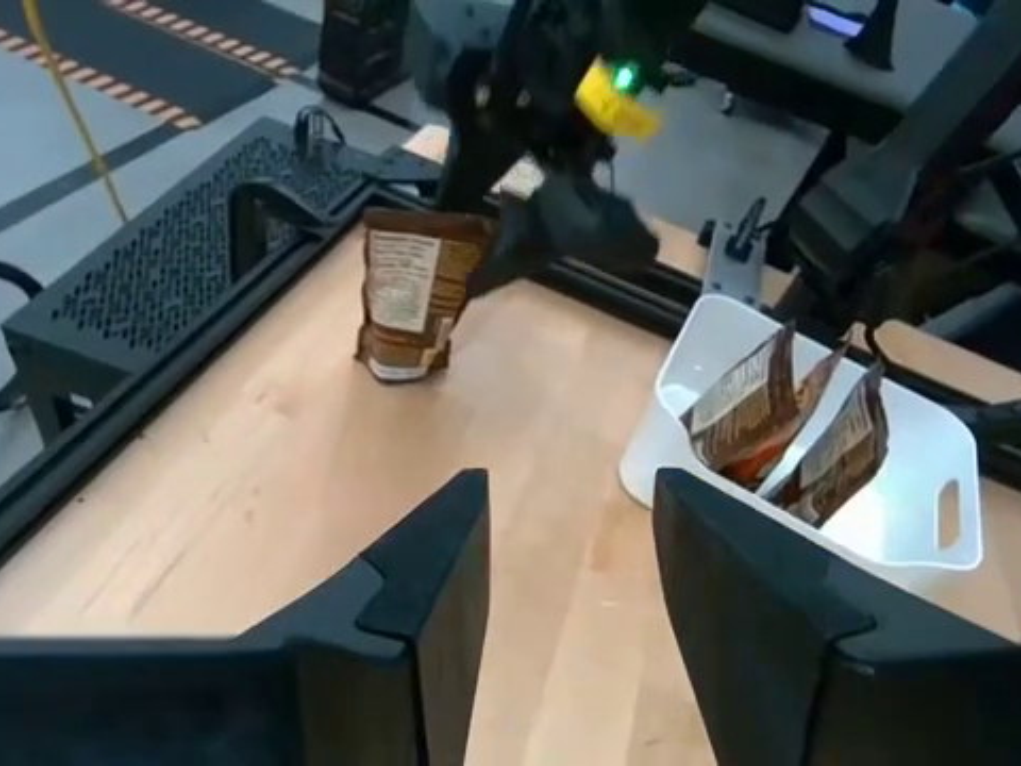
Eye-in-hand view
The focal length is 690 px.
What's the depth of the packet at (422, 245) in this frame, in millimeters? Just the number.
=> 390
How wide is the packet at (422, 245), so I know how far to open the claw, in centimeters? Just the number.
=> 6.1
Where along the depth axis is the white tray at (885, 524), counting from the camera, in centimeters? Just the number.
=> 46.5
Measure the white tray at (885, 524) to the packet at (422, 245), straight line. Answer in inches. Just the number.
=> 14.1
